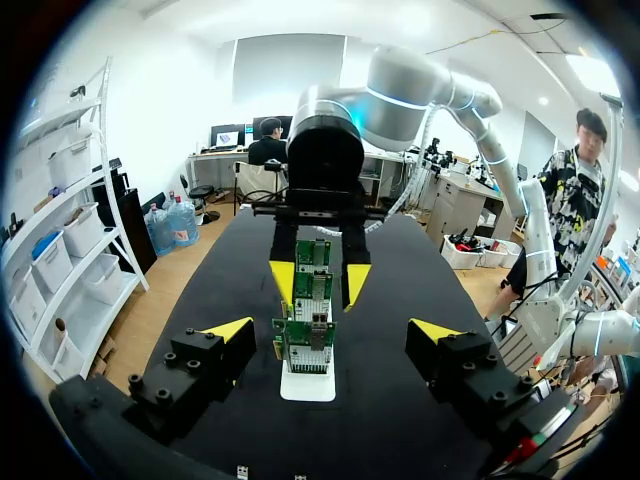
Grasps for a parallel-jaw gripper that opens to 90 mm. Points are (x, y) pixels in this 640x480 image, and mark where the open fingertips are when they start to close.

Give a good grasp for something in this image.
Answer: [[267, 327], [341, 343]]

